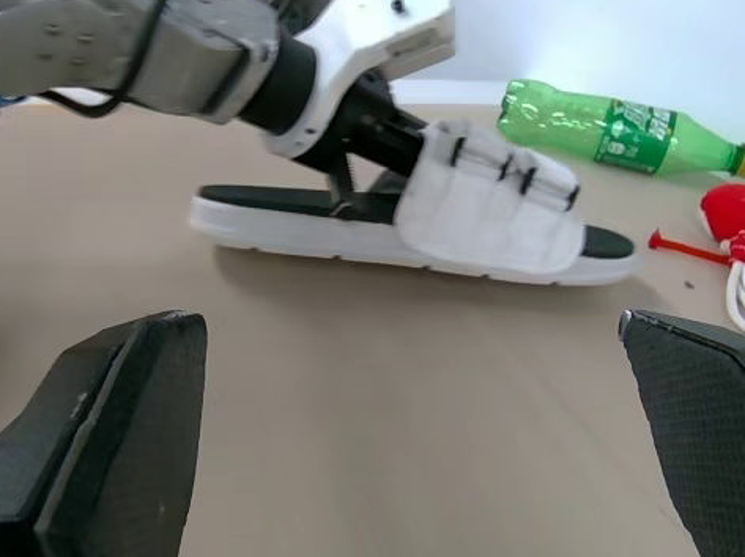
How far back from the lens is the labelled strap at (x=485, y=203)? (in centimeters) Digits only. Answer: 31.2
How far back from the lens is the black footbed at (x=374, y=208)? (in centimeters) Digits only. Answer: 32.2
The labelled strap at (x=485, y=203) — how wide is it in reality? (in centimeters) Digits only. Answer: 6.2
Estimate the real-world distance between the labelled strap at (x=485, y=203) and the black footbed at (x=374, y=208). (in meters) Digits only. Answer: 0.057
